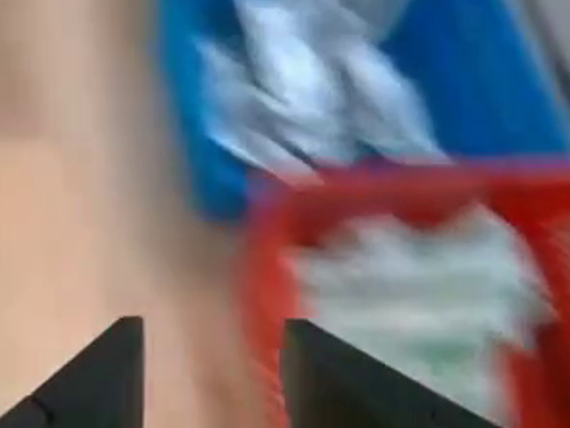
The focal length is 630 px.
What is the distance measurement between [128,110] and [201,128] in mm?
68

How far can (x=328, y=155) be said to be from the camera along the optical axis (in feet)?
0.89

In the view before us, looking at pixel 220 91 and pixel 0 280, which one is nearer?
pixel 0 280

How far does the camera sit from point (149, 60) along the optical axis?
10.46 inches

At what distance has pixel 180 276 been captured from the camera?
234 mm

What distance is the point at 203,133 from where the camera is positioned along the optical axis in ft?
0.64

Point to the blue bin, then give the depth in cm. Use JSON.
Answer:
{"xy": [366, 60], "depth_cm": 28.9}

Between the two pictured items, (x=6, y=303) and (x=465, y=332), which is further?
(x=465, y=332)

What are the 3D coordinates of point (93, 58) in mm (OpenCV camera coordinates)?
(-80, -65, 254)

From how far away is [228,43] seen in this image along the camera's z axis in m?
0.27

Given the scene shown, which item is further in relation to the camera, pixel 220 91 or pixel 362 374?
pixel 220 91

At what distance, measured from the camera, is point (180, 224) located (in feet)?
0.79

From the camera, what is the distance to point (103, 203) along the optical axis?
0.756 ft

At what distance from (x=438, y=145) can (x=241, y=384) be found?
0.487 ft

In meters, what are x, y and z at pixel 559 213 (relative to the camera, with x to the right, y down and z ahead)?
(0.107, 0.000, 0.276)

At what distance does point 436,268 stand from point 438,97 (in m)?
0.09

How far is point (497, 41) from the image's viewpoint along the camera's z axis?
28.6 centimetres

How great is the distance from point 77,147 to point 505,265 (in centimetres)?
17.0
